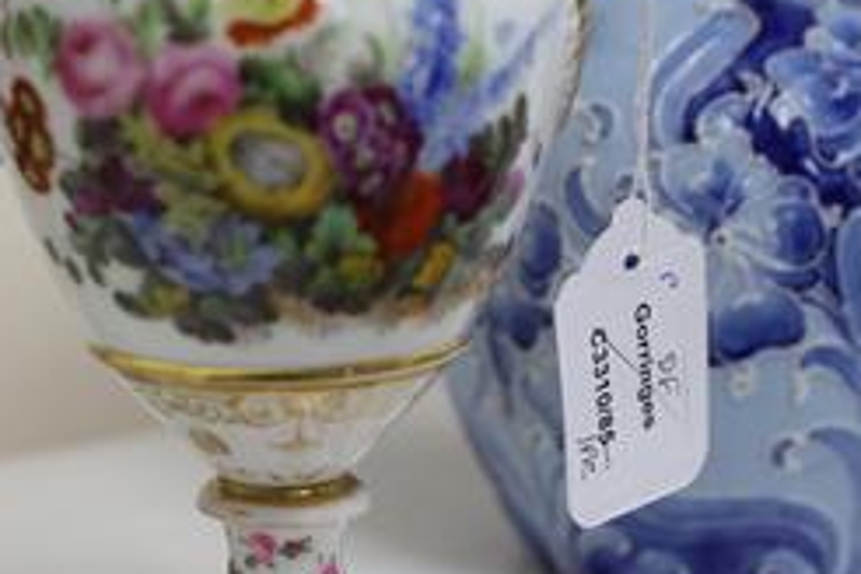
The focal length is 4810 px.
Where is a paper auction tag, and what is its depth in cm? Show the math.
Position in the image: (631, 365)
Endpoints: (617, 516), (645, 204)
Size in pixels = sqrt((645 - 617)**2 + (516 - 204)**2) = 313 px
Real size ~ 5.8 cm
Distance from the camera = focal length * real size / size in pixels = 4810 * 5.8 / 313 = 89.1 cm
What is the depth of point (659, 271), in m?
0.89
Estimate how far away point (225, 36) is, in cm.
80.5
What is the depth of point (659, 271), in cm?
89.2
